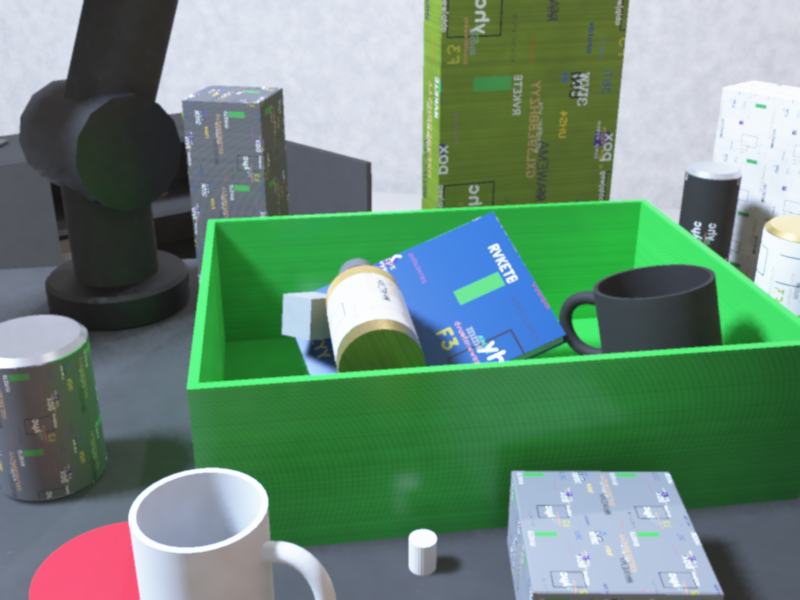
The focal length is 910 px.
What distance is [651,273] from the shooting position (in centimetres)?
66.7

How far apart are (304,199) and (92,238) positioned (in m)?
1.078

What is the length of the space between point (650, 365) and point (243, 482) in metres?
0.259

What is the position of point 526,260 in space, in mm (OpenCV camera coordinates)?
(118, -37, 847)

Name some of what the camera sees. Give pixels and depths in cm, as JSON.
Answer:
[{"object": "block", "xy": [305, 316], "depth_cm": 67.5}, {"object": "cap", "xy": [422, 552], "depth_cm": 54.7}]

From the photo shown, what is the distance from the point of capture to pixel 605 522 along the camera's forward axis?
0.513m

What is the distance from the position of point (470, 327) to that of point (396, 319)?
0.121 meters

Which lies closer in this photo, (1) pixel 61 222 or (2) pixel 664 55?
(1) pixel 61 222

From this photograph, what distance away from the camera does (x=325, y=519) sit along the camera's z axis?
572 mm

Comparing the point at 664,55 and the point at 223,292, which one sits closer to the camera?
the point at 223,292

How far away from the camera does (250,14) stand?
4009 millimetres

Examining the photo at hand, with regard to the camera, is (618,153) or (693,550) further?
(618,153)

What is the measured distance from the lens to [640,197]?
4.018m

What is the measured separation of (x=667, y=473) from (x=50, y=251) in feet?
5.174

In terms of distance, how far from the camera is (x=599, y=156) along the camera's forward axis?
95.0 cm

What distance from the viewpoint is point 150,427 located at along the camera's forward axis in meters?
0.707

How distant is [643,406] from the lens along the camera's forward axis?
1.882 feet

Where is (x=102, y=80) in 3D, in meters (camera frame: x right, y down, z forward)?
(-0.264, -0.195, 0.807)
